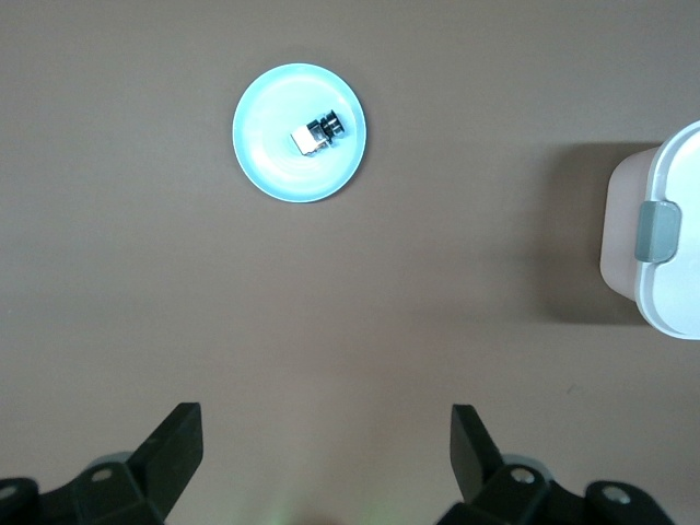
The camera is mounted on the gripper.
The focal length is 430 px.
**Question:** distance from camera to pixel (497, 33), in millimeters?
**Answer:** 562

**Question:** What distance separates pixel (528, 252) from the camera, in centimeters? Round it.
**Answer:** 61

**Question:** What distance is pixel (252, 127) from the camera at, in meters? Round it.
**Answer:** 0.59

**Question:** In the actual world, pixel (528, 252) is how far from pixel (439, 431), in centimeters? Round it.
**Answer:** 30

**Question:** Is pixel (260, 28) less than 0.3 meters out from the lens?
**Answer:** no

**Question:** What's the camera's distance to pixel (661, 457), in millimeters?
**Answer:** 645

